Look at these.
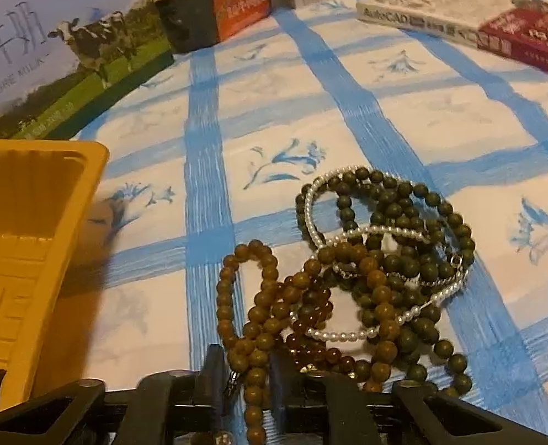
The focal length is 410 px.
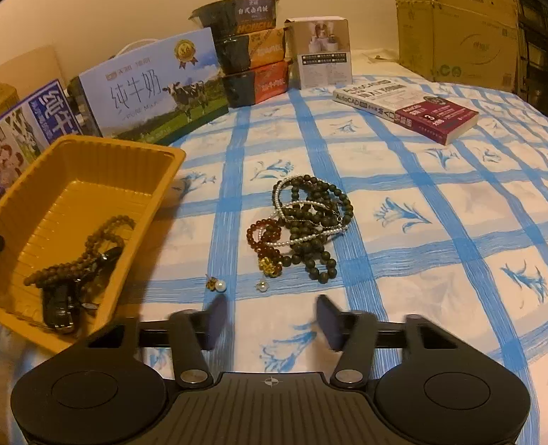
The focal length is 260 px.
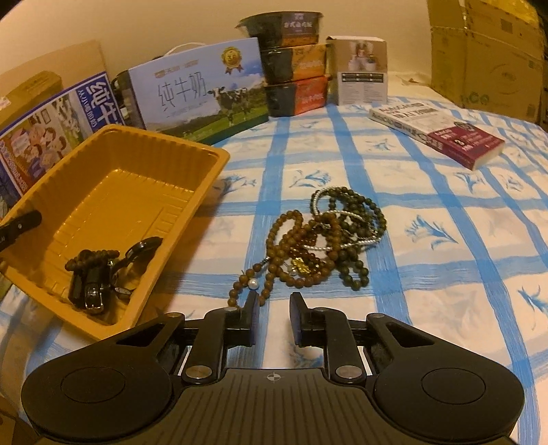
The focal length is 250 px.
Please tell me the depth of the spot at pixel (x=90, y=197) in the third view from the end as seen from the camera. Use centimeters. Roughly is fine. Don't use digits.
twenty-one centimetres
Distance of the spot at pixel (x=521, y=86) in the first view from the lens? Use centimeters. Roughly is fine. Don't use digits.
twenty-eight centimetres
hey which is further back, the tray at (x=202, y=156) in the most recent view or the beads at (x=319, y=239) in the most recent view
the tray
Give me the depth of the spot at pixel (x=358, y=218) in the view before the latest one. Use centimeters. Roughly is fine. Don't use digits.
twenty-five centimetres
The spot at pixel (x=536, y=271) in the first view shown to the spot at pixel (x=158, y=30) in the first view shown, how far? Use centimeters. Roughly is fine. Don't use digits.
forty-four centimetres
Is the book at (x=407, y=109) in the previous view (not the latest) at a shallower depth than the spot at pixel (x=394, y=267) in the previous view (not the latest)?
nope
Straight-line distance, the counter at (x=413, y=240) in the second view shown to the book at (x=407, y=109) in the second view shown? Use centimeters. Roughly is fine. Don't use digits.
thirty centimetres
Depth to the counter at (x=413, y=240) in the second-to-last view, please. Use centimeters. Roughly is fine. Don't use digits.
twenty-two centimetres
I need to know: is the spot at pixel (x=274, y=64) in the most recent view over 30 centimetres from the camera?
yep
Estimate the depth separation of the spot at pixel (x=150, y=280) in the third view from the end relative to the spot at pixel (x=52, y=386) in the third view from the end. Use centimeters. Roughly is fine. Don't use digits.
four centimetres
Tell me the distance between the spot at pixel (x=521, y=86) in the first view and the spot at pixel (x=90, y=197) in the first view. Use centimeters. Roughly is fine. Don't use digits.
thirty-two centimetres
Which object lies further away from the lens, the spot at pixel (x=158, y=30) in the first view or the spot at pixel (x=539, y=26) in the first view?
the spot at pixel (x=158, y=30) in the first view
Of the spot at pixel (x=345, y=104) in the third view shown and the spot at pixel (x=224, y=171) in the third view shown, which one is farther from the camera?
the spot at pixel (x=345, y=104) in the third view shown
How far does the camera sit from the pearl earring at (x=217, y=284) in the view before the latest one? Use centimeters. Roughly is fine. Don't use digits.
twenty-one centimetres
